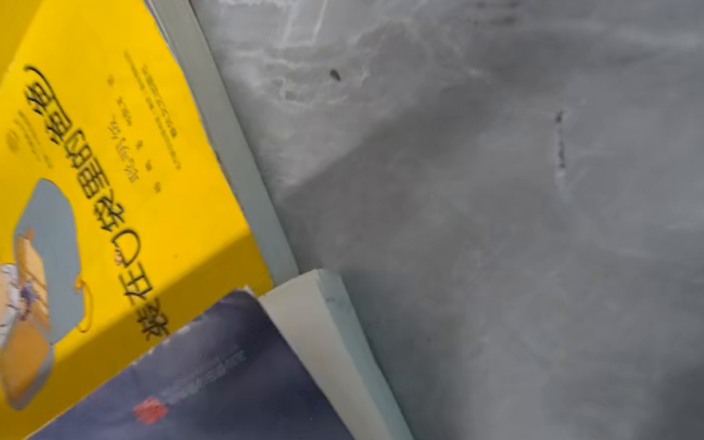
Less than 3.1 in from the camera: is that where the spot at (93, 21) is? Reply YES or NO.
NO
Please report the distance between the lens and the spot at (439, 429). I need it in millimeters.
139 mm
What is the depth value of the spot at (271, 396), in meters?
0.116 m
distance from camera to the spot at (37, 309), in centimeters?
22.5 cm
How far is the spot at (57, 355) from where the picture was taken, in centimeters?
21.7 cm
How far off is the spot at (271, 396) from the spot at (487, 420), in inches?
2.2 in
